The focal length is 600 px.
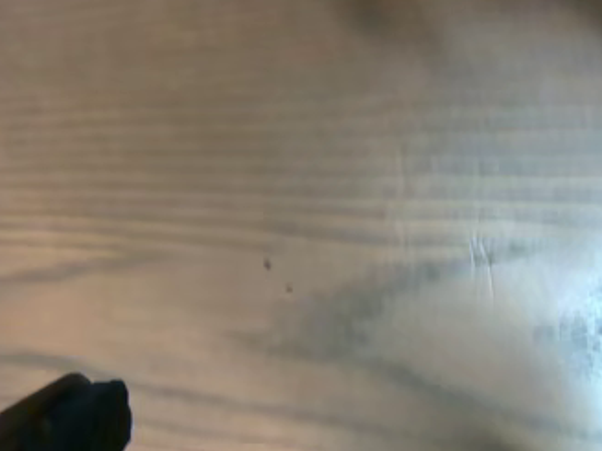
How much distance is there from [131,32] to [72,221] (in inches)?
3.47

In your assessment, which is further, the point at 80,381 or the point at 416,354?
the point at 416,354

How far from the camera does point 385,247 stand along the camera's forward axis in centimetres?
20.2

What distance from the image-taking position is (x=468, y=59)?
0.544 feet

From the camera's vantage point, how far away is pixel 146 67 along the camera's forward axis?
8.48 inches

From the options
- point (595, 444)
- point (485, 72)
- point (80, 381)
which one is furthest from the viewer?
point (595, 444)

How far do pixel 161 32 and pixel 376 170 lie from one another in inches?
3.44

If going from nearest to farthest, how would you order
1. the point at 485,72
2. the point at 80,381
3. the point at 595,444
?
the point at 80,381, the point at 485,72, the point at 595,444

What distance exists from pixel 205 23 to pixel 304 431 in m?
0.163

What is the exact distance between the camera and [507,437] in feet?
0.690

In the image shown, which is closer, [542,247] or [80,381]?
[80,381]

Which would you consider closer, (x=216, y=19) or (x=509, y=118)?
(x=509, y=118)

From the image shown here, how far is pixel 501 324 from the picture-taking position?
0.194m

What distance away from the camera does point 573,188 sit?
167 mm

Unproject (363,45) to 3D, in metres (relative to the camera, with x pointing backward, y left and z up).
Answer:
(-0.178, -0.019, 0.055)

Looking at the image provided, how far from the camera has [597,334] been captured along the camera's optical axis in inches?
7.11

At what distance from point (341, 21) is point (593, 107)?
0.257ft

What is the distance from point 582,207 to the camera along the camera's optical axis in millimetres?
167

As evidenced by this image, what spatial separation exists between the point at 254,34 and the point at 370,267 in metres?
0.087

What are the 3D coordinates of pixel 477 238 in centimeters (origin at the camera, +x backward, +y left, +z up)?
(-18.6, -5.6, -0.4)

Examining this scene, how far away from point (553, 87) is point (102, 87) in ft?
0.521

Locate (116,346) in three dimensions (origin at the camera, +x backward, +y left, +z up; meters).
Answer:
(-0.279, 0.079, -0.053)

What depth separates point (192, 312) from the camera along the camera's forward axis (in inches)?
9.91
